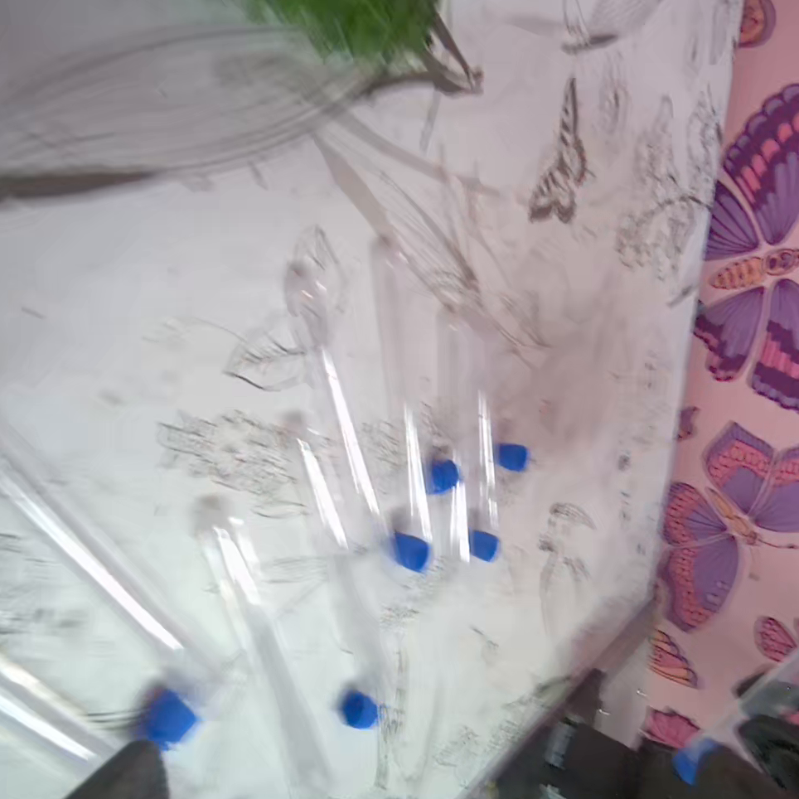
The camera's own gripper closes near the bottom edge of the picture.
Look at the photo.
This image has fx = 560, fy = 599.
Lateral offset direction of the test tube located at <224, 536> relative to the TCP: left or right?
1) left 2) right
1
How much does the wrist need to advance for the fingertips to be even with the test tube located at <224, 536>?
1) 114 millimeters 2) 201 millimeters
1
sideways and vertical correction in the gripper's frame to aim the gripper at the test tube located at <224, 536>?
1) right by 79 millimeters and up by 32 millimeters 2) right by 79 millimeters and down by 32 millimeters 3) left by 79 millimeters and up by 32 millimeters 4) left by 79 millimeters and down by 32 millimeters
4
